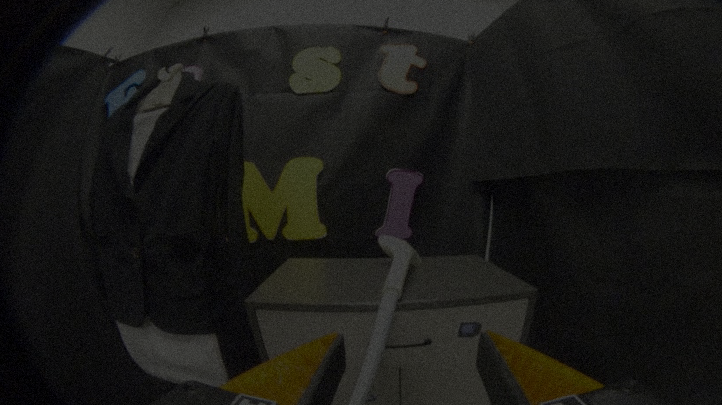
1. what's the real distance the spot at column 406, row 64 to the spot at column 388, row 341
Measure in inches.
Around 40.9 inches.
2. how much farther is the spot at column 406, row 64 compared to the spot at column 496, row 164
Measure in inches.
Around 6.5 inches.
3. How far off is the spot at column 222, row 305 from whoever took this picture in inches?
Around 20.5 inches.
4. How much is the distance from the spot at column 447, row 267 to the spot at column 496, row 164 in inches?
Around 17.0 inches.
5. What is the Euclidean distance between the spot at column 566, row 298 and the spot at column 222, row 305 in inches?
Around 31.7 inches.
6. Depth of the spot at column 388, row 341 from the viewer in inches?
Around 16.4 inches.
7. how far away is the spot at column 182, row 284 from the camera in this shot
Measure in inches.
Around 18.1 inches.
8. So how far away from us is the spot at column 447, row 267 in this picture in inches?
Around 22.9 inches.
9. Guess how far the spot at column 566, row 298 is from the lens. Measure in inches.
Around 20.0 inches.
